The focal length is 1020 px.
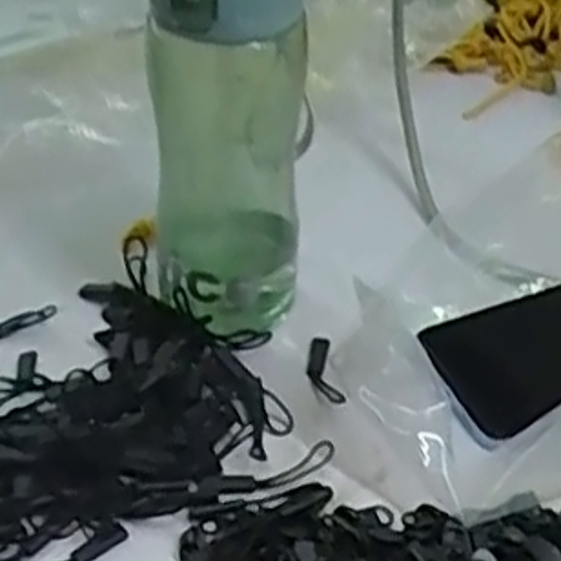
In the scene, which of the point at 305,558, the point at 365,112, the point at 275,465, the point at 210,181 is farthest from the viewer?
the point at 365,112

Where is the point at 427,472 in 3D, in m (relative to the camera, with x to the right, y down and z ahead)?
(0.060, 0.079, 0.418)

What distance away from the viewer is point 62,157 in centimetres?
61.9

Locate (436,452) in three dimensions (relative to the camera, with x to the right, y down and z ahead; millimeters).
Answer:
(64, 70, 419)

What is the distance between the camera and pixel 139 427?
453mm

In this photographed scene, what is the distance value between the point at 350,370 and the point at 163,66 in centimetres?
15.6

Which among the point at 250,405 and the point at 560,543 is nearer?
the point at 560,543

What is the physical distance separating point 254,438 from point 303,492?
0.125ft

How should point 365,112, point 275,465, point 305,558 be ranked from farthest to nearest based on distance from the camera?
point 365,112 → point 275,465 → point 305,558

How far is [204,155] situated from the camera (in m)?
0.502

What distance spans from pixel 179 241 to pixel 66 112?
16.9cm

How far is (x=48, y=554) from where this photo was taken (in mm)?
411

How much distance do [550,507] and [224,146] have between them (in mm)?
228

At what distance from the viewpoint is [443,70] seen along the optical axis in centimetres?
73.8

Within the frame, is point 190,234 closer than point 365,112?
Yes

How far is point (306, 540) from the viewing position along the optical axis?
1.350ft

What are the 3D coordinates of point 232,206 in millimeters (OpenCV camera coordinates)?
(-25, -38, 529)

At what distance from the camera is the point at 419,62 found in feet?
2.273

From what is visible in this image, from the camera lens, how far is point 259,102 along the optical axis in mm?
501

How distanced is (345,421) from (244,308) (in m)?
0.085

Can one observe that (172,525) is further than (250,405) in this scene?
No

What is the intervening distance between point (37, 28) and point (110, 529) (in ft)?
1.467

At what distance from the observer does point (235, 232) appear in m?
0.518
